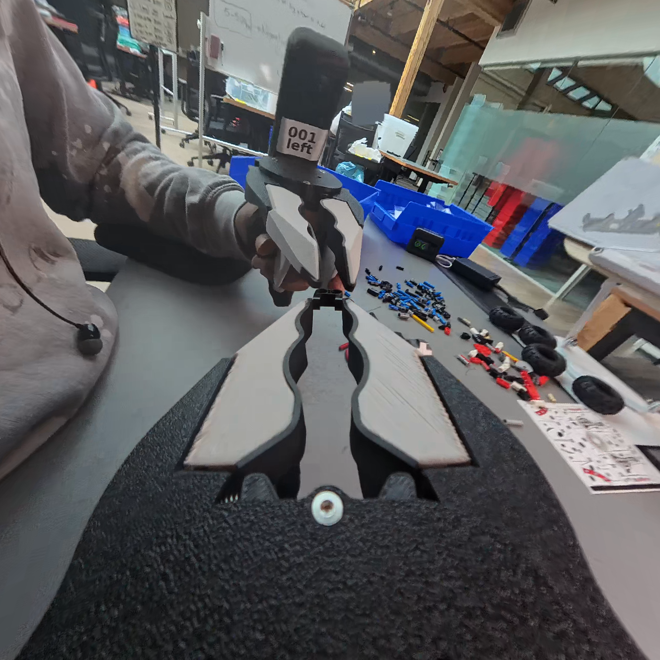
**Of the spot at [241, 622] and the spot at [554, 117], is the latter farther from the camera?**
yes

**The spot at [57, 30] is how far from the camera?**
9 feet

**Depth check: is the spot at [656, 195] in front of the spot at [554, 58] from the camera's point of view?**
yes

**The spot at [106, 87]: less than 8 feet from camera?**
no

**Estimate how far the spot at [554, 117] lies from the spot at [656, 195] in the physical scene.**
17 feet

